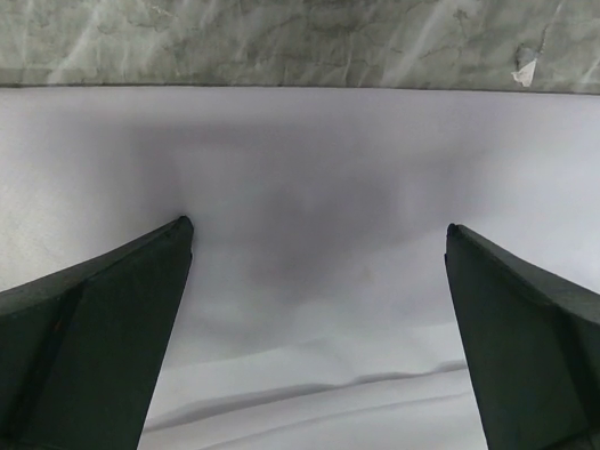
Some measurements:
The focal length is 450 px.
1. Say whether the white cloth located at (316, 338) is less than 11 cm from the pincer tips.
Yes.
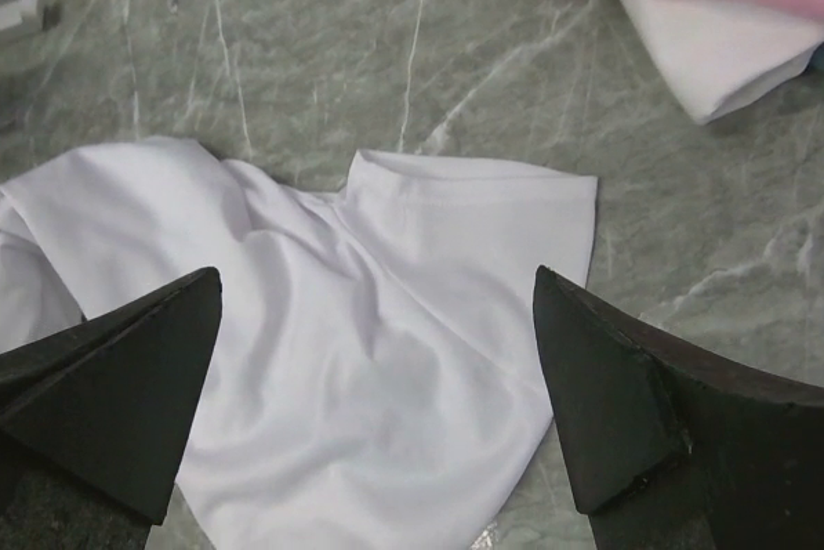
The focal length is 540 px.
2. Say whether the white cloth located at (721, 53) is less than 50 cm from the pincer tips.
Yes.
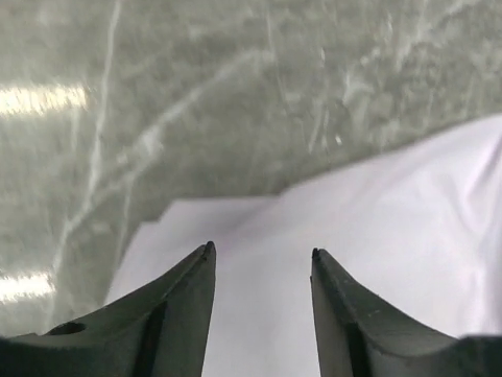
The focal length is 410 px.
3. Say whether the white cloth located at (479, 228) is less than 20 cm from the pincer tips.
No.
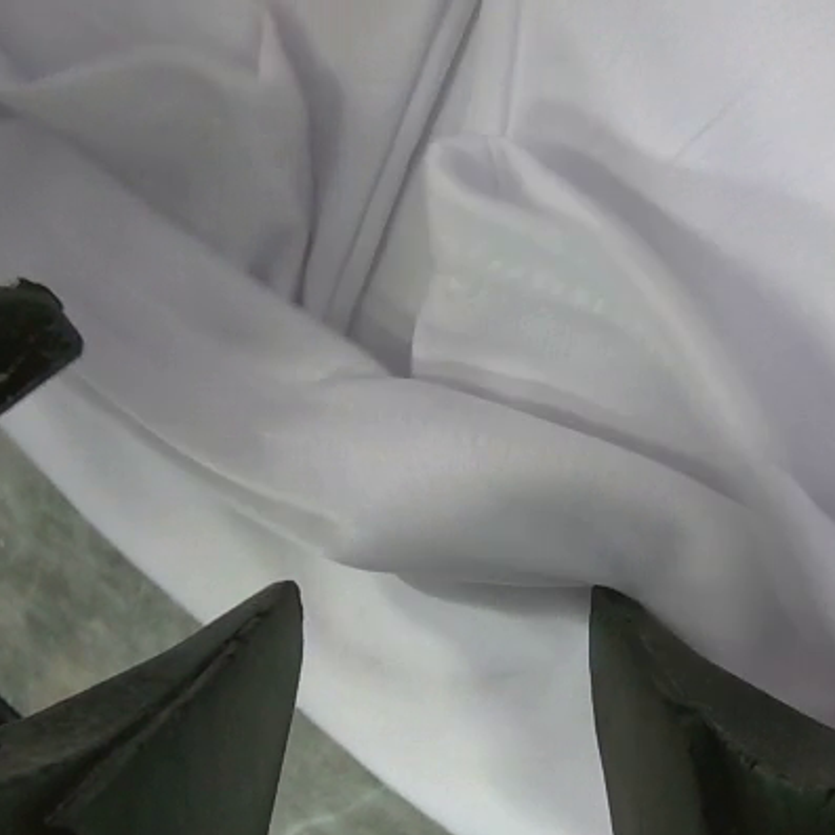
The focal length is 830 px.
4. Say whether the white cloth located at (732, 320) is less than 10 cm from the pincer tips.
Yes.
